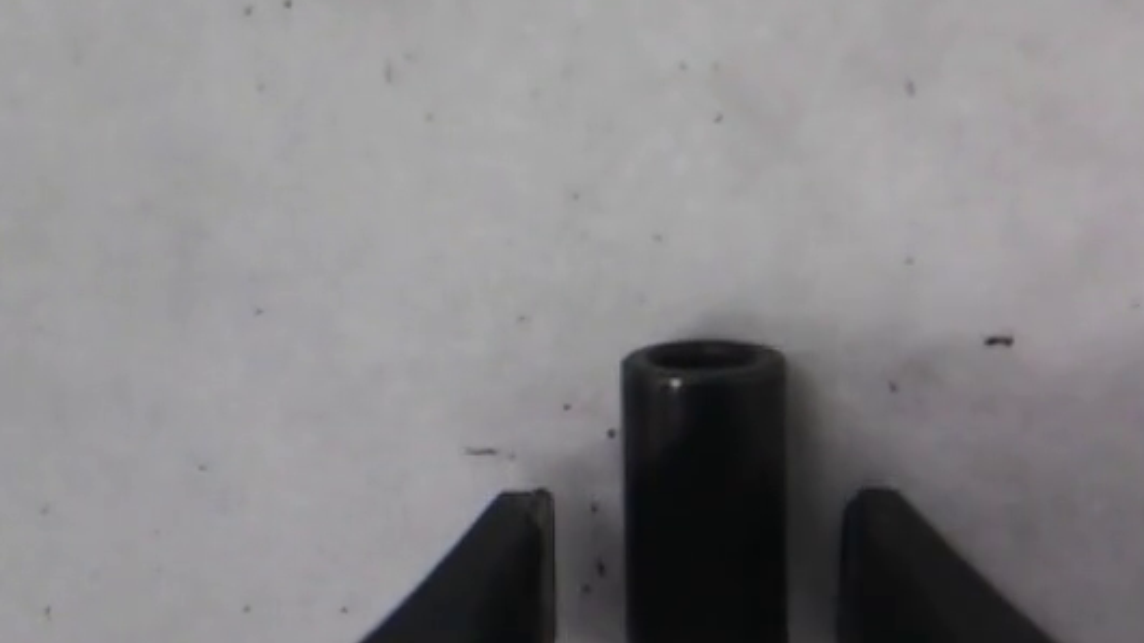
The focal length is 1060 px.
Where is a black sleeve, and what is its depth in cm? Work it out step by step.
Position in the image: (706, 516)
Edge pixels: (624, 516), (786, 516)
Apparent size = 786 − 624 = 162 px
Physical size ≈ 1.7 cm
Depth = focal length × physical size / apparent size = 1060 × 1.7 / 162 = 11.1 cm
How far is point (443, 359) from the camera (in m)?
0.126
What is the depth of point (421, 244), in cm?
12.4
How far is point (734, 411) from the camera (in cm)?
10.5
